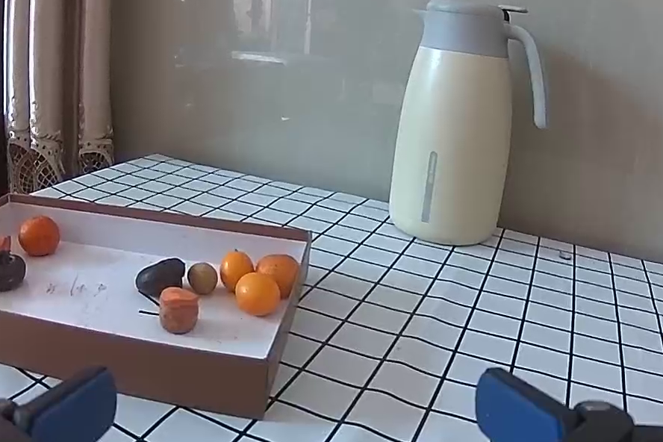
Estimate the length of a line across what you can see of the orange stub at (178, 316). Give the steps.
Real size ~ 3.7 cm
Edge pixels: (178, 286), (178, 334)
Apparent size = 334 - 286 = 48 px
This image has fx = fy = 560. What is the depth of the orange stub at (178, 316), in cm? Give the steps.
Distance from the camera = focal length * real size / apparent size = 560 * 3.7 / 48 = 43.2 cm
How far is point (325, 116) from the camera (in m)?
0.792
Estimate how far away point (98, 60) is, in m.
0.863
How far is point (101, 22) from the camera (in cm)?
84.1
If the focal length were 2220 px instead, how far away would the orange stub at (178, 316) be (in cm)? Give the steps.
Distance from the camera = focal length * real size / apparent size = 2220 * 3.7 / 48 = 171.1 cm
